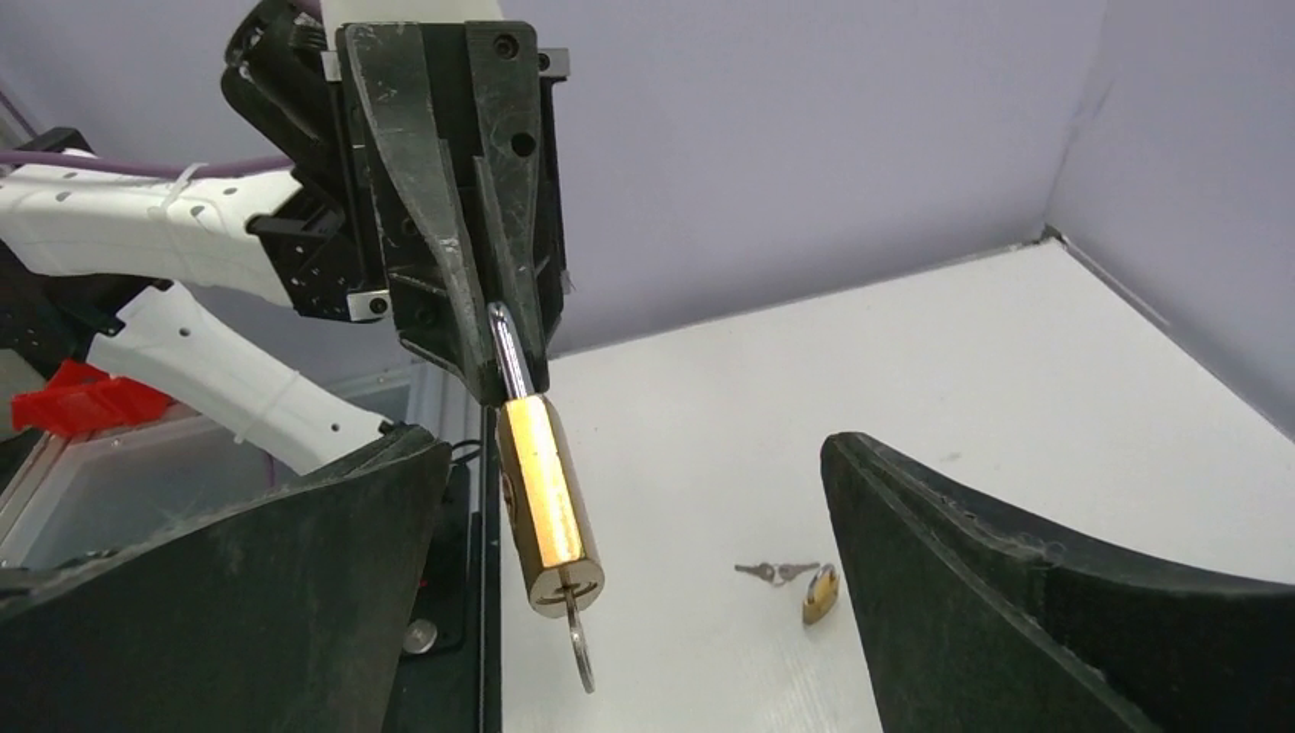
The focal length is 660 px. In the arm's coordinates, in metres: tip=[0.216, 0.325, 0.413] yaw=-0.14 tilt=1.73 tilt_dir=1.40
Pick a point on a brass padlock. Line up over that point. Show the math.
Brass padlock: at (550, 504)
Where the gripper would land: below the picture
Gap right in the picture ≈ -0.017 m
Gap up in the picture ≈ -0.016 m (as if seen from straight overhead; perspective puts the point's pixel above the landing spot)
Picture right, in the arm's axes = (cos(yaw), sin(yaw)) = (cos(-0.14), sin(-0.14)) = (0.990, -0.140)
Picture up, in the arm's axes = (-sin(yaw), cos(yaw)) = (0.140, 0.990)
Move = gap right * picture right + gap up * picture up = -0.017 * (0.990, -0.140) + (-0.016) * (0.140, 0.990) = (-0.019, -0.013) m
Target = tip + move = (0.216, 0.325) + (-0.019, -0.013) = (0.197, 0.312) m
Distance to move = sqrt((-0.019)^2 + (-0.013)^2) = 0.023 m
Lined up before the move (within 0.02 m)? 0.023 >= 0.02, so no
